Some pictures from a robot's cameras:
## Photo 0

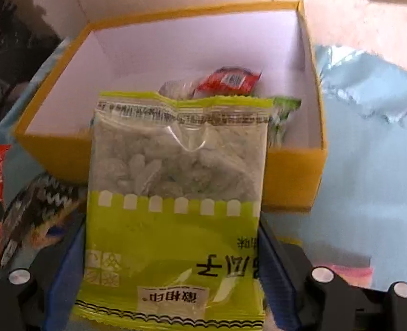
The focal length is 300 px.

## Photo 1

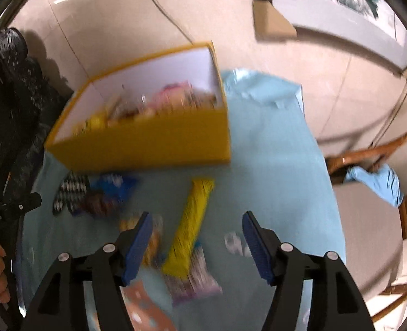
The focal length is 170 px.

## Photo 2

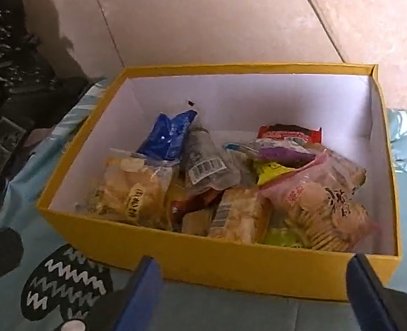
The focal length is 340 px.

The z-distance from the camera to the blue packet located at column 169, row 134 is 34.2 cm.
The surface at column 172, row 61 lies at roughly 47.6 cm from the camera.
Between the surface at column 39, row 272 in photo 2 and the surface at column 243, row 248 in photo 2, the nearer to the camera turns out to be the surface at column 243, row 248 in photo 2.
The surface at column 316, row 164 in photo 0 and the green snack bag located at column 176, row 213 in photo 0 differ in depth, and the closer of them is the green snack bag located at column 176, row 213 in photo 0.
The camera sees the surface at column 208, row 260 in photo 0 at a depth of 10.5 cm.
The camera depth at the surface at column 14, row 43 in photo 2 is 41.4 cm.
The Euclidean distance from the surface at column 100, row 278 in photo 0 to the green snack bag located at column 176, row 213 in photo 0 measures 3.9 cm.
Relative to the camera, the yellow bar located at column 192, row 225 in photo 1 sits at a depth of 20.0 cm.
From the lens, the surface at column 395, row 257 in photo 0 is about 24.4 cm away.
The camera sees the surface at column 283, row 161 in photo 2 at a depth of 32.2 cm.
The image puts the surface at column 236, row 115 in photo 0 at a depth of 11.1 cm.
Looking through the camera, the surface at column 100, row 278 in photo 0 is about 10.3 cm away.
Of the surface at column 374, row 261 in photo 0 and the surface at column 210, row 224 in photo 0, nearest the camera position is the surface at column 210, row 224 in photo 0.
